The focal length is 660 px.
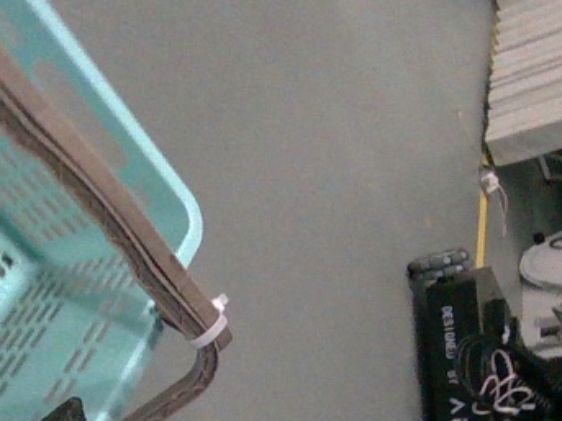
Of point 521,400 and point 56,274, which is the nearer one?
point 56,274

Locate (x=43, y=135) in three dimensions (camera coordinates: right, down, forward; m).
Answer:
(-0.111, -0.035, 0.315)

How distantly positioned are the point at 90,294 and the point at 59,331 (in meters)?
0.04

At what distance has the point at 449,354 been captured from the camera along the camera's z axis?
141.7 cm

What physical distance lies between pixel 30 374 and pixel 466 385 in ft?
3.45

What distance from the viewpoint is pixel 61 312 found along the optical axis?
57.3 cm

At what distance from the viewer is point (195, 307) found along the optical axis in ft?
1.27

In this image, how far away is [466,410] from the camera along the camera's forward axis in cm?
134.9

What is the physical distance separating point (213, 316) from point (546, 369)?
1128 millimetres

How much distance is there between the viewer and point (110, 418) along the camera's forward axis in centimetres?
45.4

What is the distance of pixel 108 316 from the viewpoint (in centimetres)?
53.1

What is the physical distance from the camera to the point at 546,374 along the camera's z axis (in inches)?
51.18

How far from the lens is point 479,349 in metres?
1.37

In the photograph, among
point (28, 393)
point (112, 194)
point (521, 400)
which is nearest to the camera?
point (112, 194)

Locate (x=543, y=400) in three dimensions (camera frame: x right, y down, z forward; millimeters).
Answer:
(533, 384, 1277)

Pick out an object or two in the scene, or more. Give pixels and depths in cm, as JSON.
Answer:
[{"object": "basket", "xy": [128, 166], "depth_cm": 58.9}]

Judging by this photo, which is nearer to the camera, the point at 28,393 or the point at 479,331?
the point at 28,393

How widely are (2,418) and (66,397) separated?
0.06 metres
